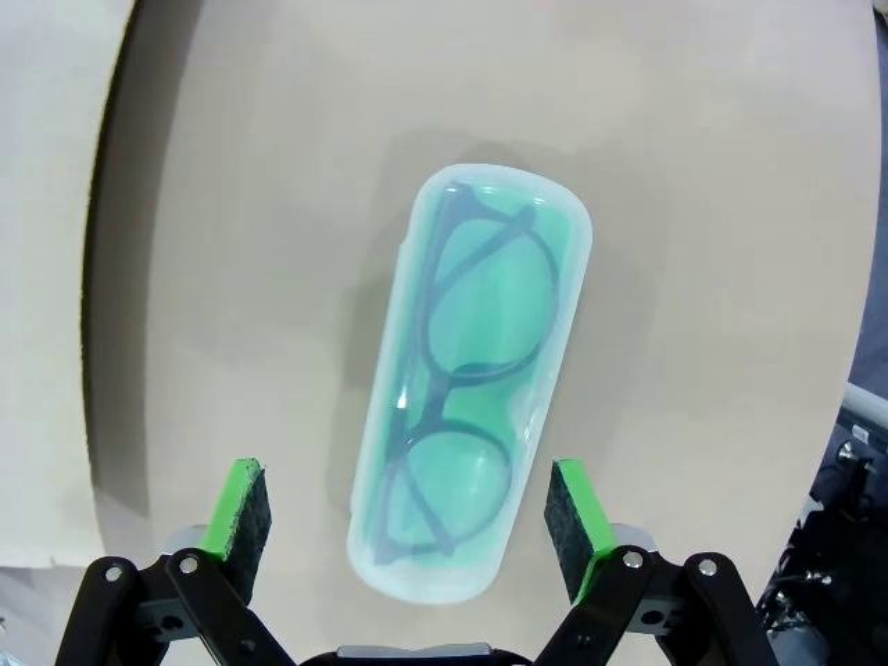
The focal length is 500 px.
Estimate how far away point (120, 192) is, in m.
0.178
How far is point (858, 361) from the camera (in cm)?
109.0
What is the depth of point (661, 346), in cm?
19.1
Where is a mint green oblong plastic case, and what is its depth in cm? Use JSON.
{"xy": [497, 243], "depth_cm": 17.0}
